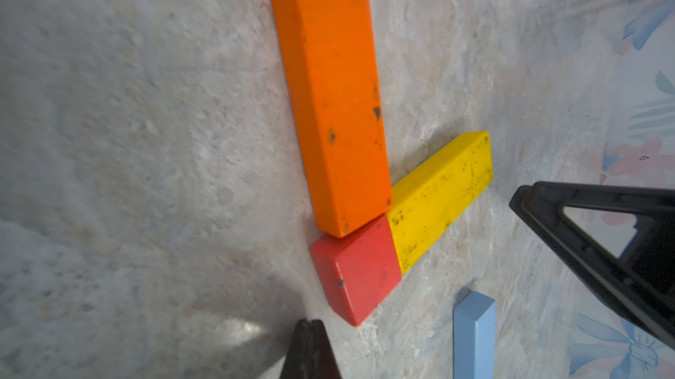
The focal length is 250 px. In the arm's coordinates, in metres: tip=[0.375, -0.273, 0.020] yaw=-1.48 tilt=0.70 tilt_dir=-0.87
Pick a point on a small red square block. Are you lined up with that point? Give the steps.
Small red square block: pixel (361, 266)
Spot straight below the gripper: (304, 323)
Error right in the image ≈ 0.014 m
Error up in the image ≈ 0.024 m
Image right, in the arm's axes = (cos(yaw), sin(yaw)) = (cos(-1.48), sin(-1.48)) = (0.091, -0.996)
Image up, in the arm's axes = (-sin(yaw), cos(yaw)) = (0.996, 0.091)
Move = error right × image right + error up × image up = 0.014 × (0.091, -0.996) + 0.024 × (0.996, 0.091) = (0.025, -0.012) m
Goal = tip + move = (0.375, -0.273) + (0.025, -0.012) = (0.400, -0.285) m
Length of the move = √(0.025² + (-0.012)²) = 0.028 m
Lined up (within 0.02 m)? 0.028 ≥ 0.02, so no
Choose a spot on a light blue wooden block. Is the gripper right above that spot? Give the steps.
Light blue wooden block: pixel (474, 347)
Spot straight below the gripper: (304, 323)
Error right in the image ≈ 0.123 m
Error up in the image ≈ -0.054 m
Image right, in the arm's axes = (cos(yaw), sin(yaw)) = (cos(-1.48), sin(-1.48)) = (0.091, -0.996)
Image up, in the arm's axes = (-sin(yaw), cos(yaw)) = (0.996, 0.091)
Move = error right × image right + error up × image up = 0.123 × (0.091, -0.996) + (-0.054) × (0.996, 0.091) = (-0.043, -0.127) m
Goal = tip + move = (0.375, -0.273) + (-0.043, -0.127) = (0.332, -0.400) m
Length of the move = √((-0.043)² + (-0.127)²) = 0.134 m
Lined up (within 0.02 m)? 0.134 ≥ 0.02, so no
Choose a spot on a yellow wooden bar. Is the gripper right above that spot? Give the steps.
Yellow wooden bar: pixel (439, 192)
Spot straight below the gripper: (304, 323)
Error right in the image ≈ 0.064 m
Error up in the image ≈ 0.045 m
Image right, in the arm's axes = (cos(yaw), sin(yaw)) = (cos(-1.48), sin(-1.48)) = (0.091, -0.996)
Image up, in the arm's axes = (-sin(yaw), cos(yaw)) = (0.996, 0.091)
Move = error right × image right + error up × image up = 0.064 × (0.091, -0.996) + 0.045 × (0.996, 0.091) = (0.051, -0.060) m
Goal = tip + move = (0.375, -0.273) + (0.051, -0.060) = (0.426, -0.333) m
Length of the move = √(0.051² + (-0.060)²) = 0.079 m
Lined up (within 0.02 m)? 0.079 ≥ 0.02, so no
